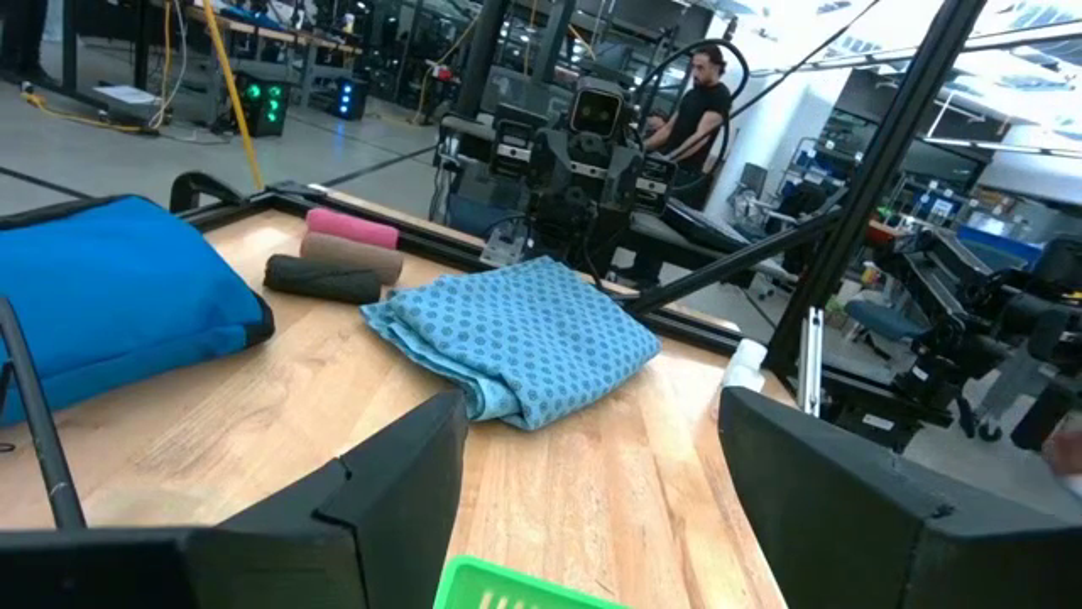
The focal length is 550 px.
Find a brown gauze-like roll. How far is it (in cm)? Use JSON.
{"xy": [325, 247], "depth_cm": 59.3}
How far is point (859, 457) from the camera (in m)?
0.072
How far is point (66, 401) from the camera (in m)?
0.304
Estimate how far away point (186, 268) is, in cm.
37.5
